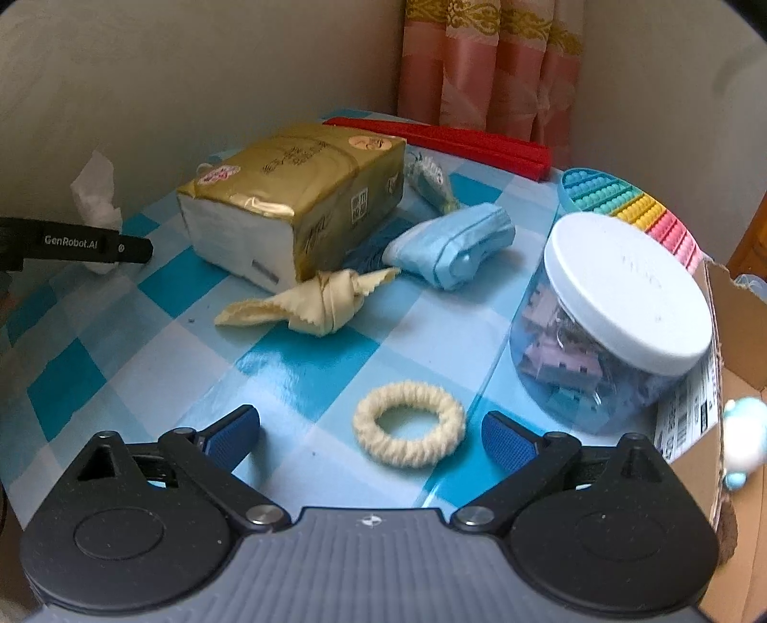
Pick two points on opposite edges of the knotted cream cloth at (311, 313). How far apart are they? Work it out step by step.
True size ≈ 2.9 cm
Edge pixels: (301, 282), (320, 336)
Apparent size = √((320 - 301)² + (336 - 282)²) = 57 px
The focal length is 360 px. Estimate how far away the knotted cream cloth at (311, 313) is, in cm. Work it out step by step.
Depth = focal length × true size / apparent size = 360 × 2.9 / 57 = 18.3 cm
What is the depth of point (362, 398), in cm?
16.8
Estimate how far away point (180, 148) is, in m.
0.288
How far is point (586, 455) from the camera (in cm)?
8.1
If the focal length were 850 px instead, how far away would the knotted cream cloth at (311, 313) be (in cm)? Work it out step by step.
Depth = focal length × true size / apparent size = 850 × 2.9 / 57 = 43.2 cm
